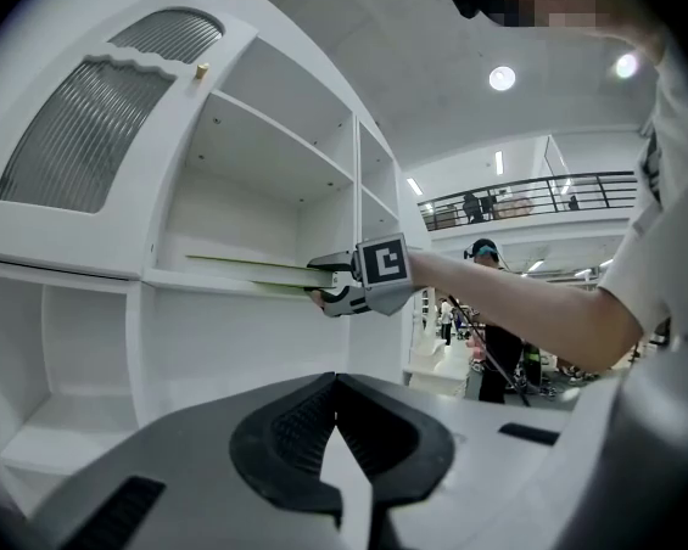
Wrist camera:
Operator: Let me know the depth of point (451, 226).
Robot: roughly 4289 millimetres
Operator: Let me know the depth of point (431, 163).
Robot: roughly 4637 millimetres
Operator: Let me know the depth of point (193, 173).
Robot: roughly 359 millimetres
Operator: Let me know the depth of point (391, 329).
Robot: roughly 678 millimetres
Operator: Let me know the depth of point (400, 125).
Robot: roughly 3957 millimetres
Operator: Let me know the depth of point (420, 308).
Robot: roughly 1583 millimetres
